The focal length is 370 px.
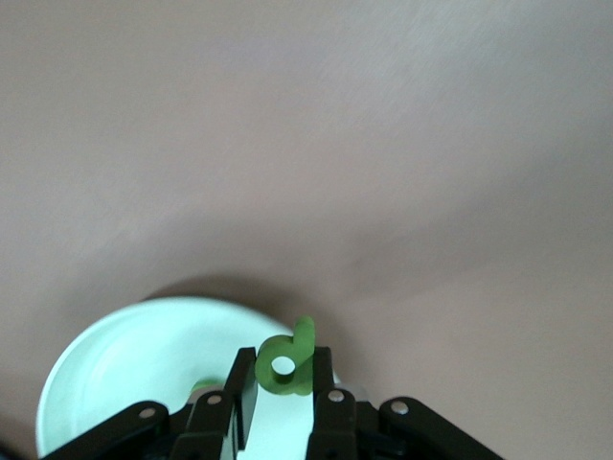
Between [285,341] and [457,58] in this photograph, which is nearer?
[285,341]

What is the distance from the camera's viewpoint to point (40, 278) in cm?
23.6

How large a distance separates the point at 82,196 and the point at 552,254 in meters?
0.285

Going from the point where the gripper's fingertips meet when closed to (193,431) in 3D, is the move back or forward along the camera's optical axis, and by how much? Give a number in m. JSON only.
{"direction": "back", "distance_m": 0.068}

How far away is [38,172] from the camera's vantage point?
0.731ft

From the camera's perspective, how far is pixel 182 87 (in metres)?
0.209

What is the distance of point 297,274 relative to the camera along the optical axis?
0.748 feet

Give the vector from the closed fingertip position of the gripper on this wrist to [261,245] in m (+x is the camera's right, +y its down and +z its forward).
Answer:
(-0.017, -0.051, 0.061)

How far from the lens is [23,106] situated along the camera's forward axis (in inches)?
8.48

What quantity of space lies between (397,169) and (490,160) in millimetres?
53

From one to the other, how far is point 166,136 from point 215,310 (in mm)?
107

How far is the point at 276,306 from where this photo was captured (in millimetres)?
233

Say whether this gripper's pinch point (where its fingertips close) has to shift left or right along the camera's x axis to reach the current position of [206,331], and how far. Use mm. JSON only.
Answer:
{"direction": "left", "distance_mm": 52}

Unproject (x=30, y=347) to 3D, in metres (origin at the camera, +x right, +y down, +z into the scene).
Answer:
(-0.187, 0.078, 0.247)

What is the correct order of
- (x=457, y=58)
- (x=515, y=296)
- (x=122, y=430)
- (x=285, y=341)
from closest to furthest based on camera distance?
(x=122, y=430), (x=285, y=341), (x=457, y=58), (x=515, y=296)

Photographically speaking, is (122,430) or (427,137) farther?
(427,137)

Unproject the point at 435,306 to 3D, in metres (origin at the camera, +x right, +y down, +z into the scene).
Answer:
(0.078, 0.046, 0.228)

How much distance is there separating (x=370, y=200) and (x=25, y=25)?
0.218 m

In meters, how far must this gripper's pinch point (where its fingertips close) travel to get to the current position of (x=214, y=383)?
0.093

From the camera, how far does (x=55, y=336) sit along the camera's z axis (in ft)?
0.800

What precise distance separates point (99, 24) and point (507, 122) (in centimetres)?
23.4

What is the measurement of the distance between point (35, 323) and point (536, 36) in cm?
34.8

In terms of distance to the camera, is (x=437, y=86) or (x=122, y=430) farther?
(x=437, y=86)

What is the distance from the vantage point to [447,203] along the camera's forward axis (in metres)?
0.215

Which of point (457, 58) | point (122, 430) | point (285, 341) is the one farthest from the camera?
point (457, 58)

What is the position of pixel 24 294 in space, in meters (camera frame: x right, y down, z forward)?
(-0.185, 0.041, 0.240)

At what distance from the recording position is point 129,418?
10.5 cm
